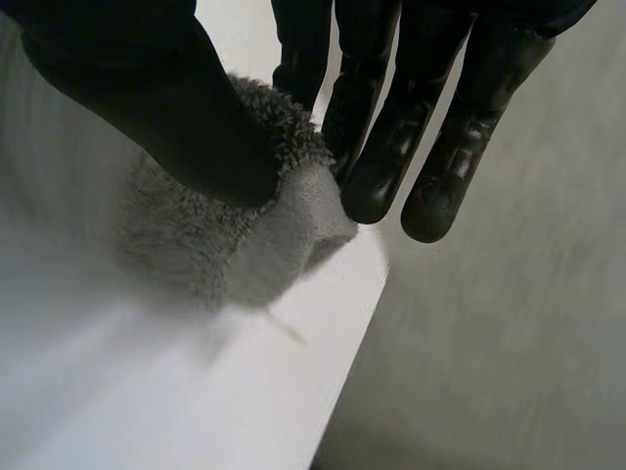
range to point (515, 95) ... 20 in
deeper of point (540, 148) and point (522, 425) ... Point (522, 425)
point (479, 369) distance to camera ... 26 in
